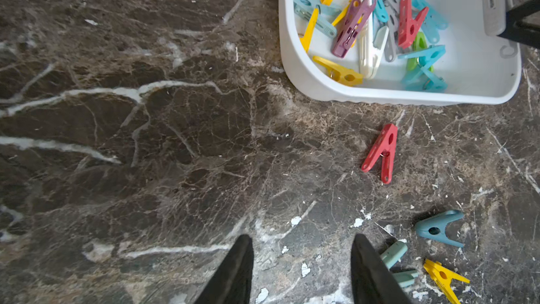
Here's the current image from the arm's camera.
Which horizontal direction in the image must a gripper holding the yellow peg at 344,75 go to deliver it to the yellow clothespin at 442,275, left or right?
a. right b. left
a. right
The yellow peg at 344,75 is not as close as the yellow clothespin at 442,275 to which side edge of the photo, left or right?
a. left b. right
b. right
Which side should I shove the red clothespin at 383,148 from, left or right, so it slides out of the frame across the more distant side edge?
a. left b. right
b. right
